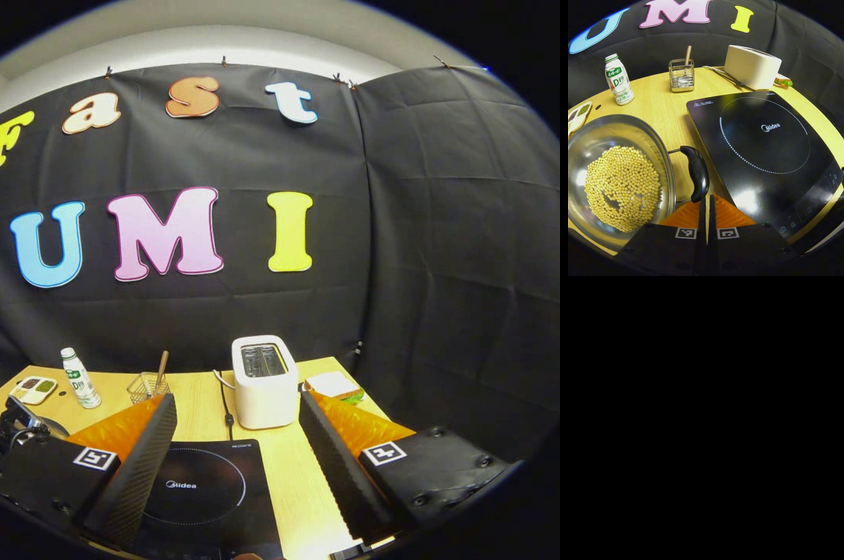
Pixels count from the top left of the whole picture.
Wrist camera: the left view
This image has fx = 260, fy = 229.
Query: Estimate depth: the sandwich near (332, 385). [centimetres] Number only.
Result: 54.7
Query: What distance separates the toaster near (264, 382) from the camera? [centimetres] Number only.
Result: 43.2
Query: What's the distance to the spot at pixel (387, 287) from the camera position? [centimetres] Number only.
Result: 100.0
Query: Tell me how far into the scene the spot at pixel (424, 353) sits, measured from the camera. [centimetres] Number only.
Result: 85.2
Query: What's the depth of the spot at pixel (157, 343) in this frame? [centimetres] Number only.
Result: 79.7
Query: Say the depth of the spot at pixel (375, 255). [centimetres] Number only.
Result: 104.0
Query: Please estimate how far the toaster near (264, 382) lies from the sandwich near (332, 385). [centimetres] Number only.
Result: 20.7
